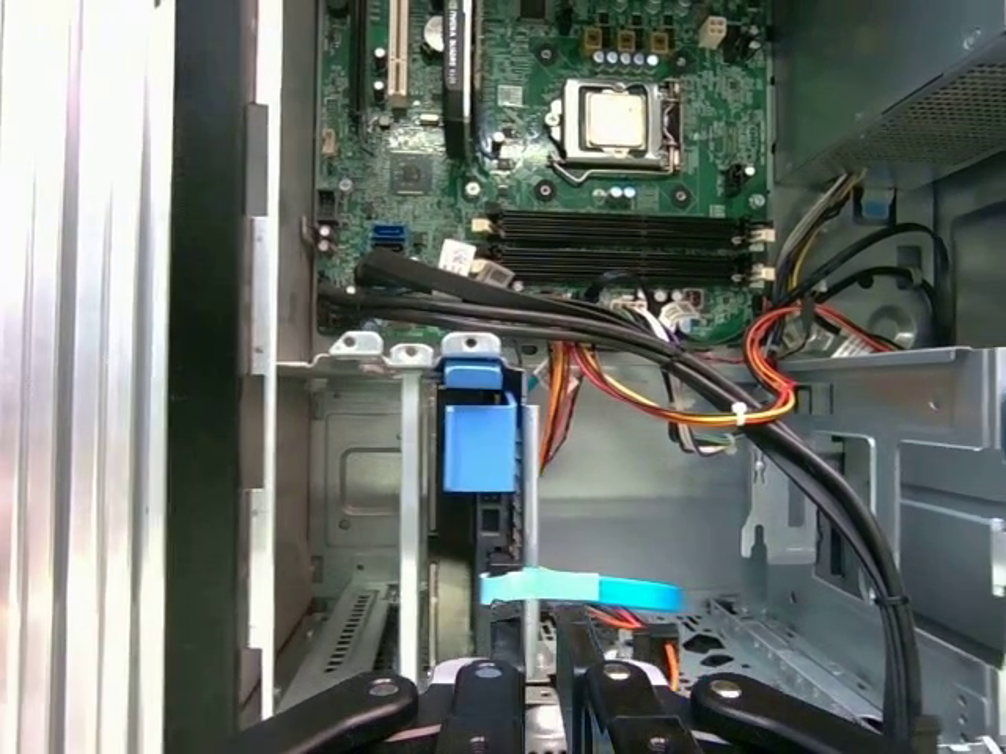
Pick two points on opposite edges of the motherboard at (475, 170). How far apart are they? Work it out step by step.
Physical size ≈ 24.6 cm
Endpoints: (318, 170), (767, 170)
Size in the image = 767 - 318 = 449 px
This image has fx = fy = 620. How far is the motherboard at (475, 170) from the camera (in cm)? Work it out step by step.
Distance from the camera = focal length · physical size / size in the image = 620 · 24.6 / 449 = 34.0 cm
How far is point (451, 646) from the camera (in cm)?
19.1
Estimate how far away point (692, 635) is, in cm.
31.7
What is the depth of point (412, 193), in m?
0.328
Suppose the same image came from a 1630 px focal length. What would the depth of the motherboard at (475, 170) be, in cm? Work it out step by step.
Distance from the camera = focal length · physical size / size in the image = 1630 · 24.6 / 449 = 89.3 cm
